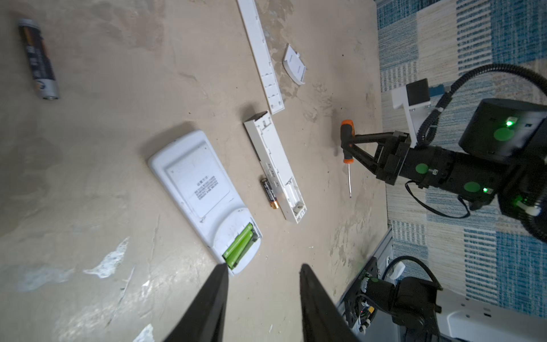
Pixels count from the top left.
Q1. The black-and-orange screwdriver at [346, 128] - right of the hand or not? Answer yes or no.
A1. yes

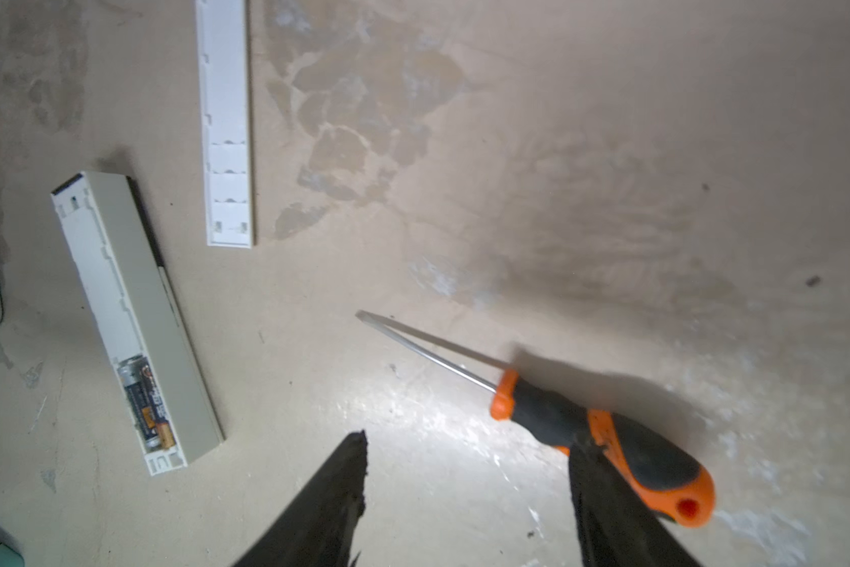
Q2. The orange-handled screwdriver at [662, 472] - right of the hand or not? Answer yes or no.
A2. yes

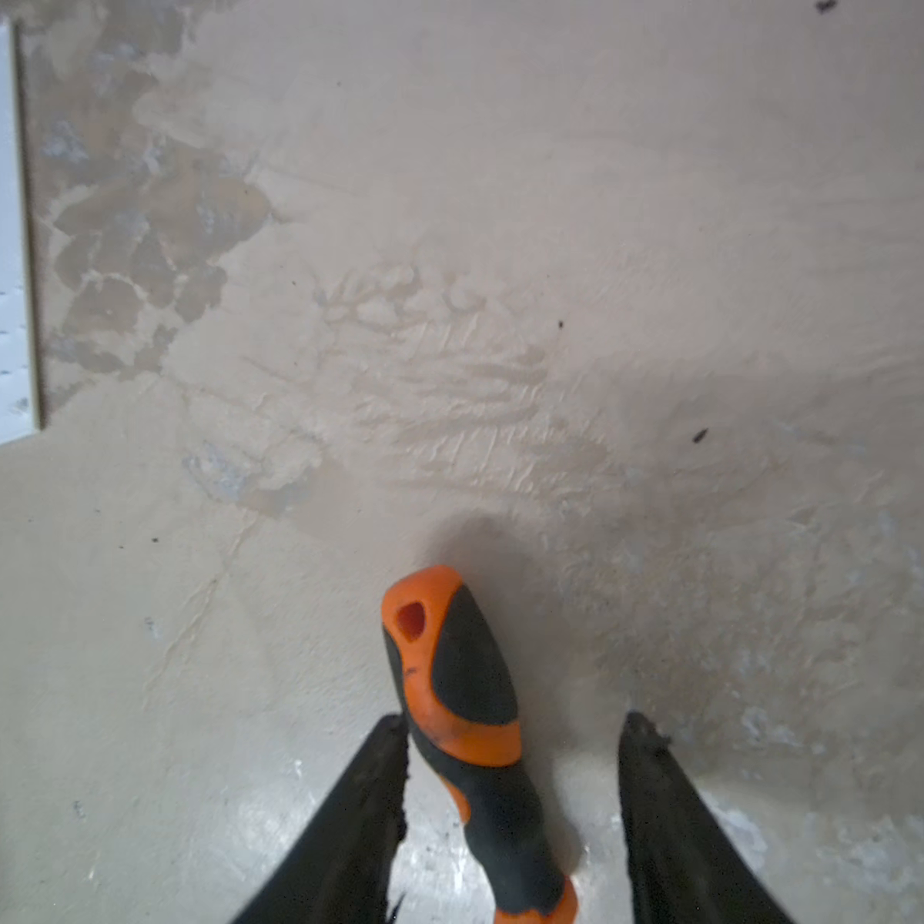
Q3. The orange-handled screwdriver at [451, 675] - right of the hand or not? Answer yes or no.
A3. no

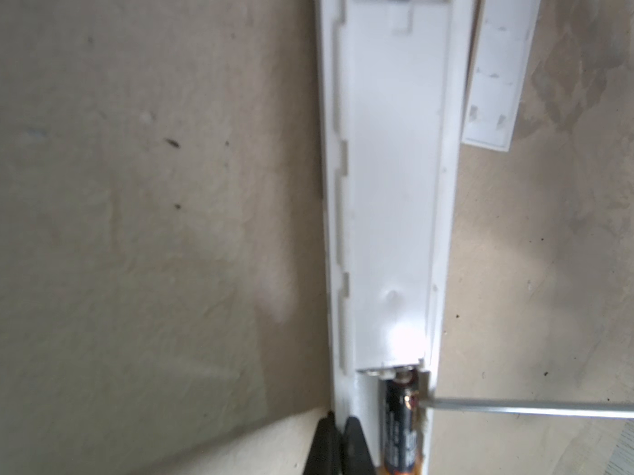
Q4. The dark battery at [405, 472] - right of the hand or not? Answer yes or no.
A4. yes

